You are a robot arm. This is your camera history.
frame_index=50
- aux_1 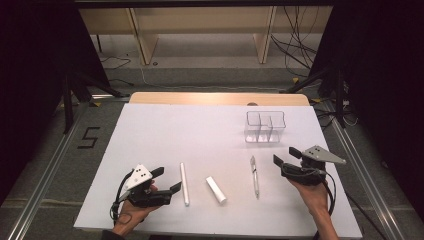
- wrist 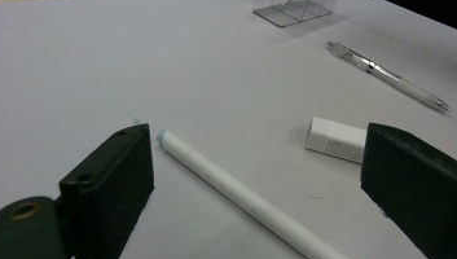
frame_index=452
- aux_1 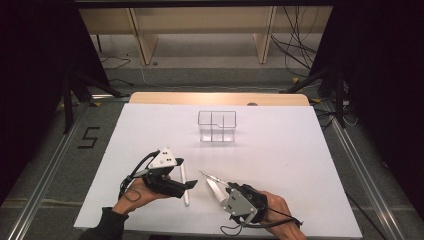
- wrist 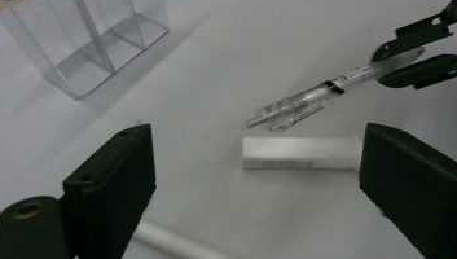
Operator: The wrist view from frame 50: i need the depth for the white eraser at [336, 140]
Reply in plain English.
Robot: From the lens, the white eraser at [336, 140] is about 20.0 centimetres away.
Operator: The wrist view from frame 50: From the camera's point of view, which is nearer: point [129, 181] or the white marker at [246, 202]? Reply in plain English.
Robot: Checking point [129, 181] against the white marker at [246, 202], the one with less depth is point [129, 181].
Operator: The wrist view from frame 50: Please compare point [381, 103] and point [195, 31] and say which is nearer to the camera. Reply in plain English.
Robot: Depth-wise, of point [381, 103] and point [195, 31], the nearer is point [381, 103].
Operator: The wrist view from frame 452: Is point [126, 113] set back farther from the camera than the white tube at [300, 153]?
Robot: yes
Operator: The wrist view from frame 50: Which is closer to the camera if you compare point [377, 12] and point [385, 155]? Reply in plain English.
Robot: Of the two, point [377, 12] and point [385, 155], the one nearest the camera is point [385, 155].
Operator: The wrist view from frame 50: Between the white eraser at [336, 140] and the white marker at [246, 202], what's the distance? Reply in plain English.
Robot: distance from the white eraser at [336, 140] to the white marker at [246, 202] is roughly 8.3 centimetres
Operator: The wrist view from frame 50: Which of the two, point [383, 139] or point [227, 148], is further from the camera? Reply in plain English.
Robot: Comparing how far point [383, 139] and point [227, 148] are from the camera, the farther is point [227, 148].
